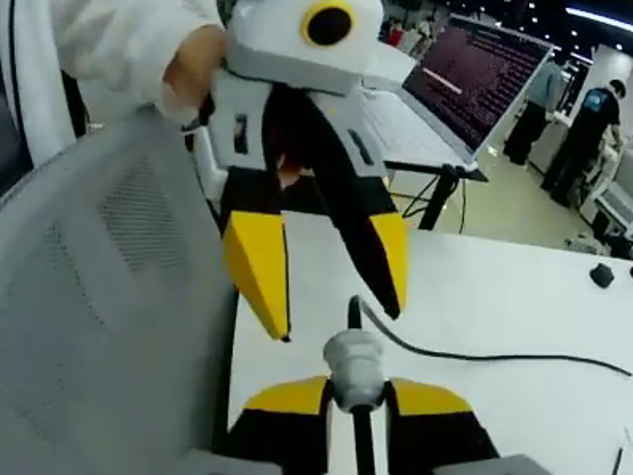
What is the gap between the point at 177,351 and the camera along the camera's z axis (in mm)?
287

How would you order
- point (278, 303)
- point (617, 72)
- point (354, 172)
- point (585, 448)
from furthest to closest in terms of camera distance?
1. point (617, 72)
2. point (585, 448)
3. point (354, 172)
4. point (278, 303)

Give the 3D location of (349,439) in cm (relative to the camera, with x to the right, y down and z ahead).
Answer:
(2.7, 20.0, 29.1)

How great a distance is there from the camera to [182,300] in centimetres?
31.0

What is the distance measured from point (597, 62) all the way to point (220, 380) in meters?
6.498

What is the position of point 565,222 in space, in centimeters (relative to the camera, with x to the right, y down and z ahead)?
(234.1, -14.0, 255.9)

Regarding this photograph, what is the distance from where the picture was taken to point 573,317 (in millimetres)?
478

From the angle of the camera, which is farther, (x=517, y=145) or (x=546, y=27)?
(x=546, y=27)

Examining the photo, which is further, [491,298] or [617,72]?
[617,72]

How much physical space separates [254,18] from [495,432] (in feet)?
1.455

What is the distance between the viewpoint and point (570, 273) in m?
0.589

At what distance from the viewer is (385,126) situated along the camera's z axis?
21.50 inches

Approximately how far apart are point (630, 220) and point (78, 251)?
9.437 feet

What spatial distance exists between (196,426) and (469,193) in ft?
8.759

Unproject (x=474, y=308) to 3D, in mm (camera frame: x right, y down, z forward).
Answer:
(236, 110, 462)

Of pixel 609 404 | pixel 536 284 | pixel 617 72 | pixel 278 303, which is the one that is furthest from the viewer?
pixel 617 72

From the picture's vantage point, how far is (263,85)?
164mm

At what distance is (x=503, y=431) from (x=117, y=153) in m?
0.488

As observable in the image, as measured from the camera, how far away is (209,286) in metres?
0.362

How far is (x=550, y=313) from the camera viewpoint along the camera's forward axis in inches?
18.86

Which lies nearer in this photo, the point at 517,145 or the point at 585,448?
the point at 585,448

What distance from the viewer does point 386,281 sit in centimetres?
14.5

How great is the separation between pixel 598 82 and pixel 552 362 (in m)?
6.078
